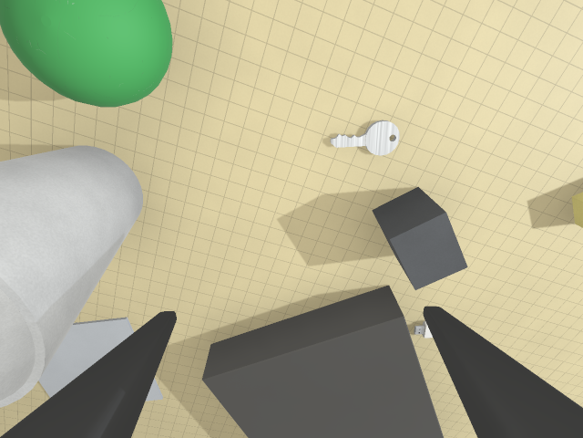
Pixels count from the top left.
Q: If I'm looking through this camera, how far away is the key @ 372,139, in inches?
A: The key @ 372,139 sits about 7.3 in away.
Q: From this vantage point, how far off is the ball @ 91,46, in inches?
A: Roughly 4.5 in.
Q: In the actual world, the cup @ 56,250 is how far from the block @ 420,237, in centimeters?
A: The distance is about 16.5 cm.
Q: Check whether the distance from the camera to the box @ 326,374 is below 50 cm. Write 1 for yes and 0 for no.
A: 1
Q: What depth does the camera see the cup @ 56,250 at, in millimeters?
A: That's 112 mm.
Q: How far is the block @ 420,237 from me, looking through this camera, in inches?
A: 6.9 in, roughly.
